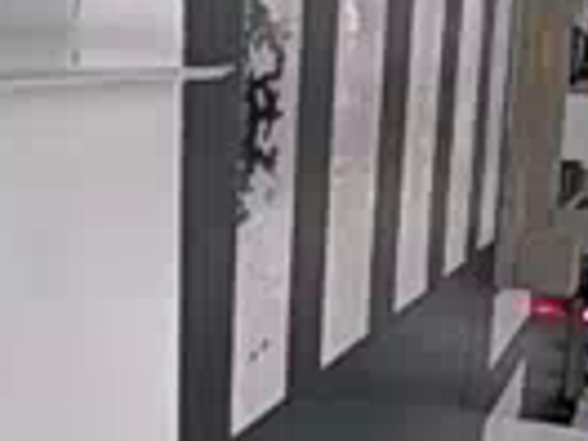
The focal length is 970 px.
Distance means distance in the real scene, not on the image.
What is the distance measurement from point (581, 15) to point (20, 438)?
8.984 m

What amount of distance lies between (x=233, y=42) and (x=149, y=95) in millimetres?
1888

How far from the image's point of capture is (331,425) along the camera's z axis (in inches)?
143.48

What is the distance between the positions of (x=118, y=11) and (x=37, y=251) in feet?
0.569

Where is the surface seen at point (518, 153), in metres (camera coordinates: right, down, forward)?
(1.609, -0.474, 6.899)

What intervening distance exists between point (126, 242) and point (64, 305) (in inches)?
3.20

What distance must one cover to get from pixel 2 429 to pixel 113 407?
12.3 cm

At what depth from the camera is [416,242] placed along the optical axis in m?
4.577

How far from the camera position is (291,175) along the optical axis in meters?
3.014

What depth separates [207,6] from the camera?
238.9cm

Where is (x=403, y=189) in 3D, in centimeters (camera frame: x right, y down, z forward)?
(48.1, -13.4, 425.4)

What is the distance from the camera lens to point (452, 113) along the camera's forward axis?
497.0 cm

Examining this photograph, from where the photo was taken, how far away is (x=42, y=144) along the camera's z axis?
0.591m

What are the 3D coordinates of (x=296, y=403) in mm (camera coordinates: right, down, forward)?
(9, 618, 3240)

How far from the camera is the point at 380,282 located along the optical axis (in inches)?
159.53

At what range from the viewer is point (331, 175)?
11.042ft

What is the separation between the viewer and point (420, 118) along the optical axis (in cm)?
440.3
